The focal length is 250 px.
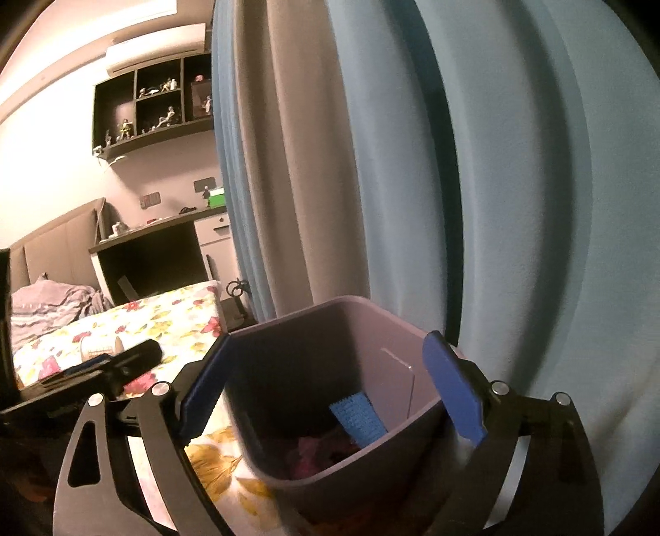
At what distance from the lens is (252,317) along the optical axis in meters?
1.321

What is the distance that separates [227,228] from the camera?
4.402ft

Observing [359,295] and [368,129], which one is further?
[359,295]

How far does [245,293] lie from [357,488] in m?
1.279

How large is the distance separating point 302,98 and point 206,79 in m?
1.659

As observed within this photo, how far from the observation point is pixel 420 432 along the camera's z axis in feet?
0.591

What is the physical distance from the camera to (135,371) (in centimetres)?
10.6

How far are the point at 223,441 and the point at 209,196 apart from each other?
182.3 cm

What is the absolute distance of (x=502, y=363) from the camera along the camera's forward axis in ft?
0.524

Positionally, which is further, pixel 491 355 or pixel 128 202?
pixel 128 202

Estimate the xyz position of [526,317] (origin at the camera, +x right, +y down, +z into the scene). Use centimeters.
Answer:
(13.9, 3.4, 13.9)

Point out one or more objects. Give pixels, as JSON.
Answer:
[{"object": "bed", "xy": [54, 305]}]

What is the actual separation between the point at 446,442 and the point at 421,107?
0.338 meters

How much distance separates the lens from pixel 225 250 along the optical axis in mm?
1368

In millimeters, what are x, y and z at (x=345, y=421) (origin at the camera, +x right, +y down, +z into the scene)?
(27, 253, 372)

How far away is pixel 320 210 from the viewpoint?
0.374 meters

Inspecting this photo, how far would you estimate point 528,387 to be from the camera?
151mm

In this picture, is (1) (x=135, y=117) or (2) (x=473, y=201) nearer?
(2) (x=473, y=201)
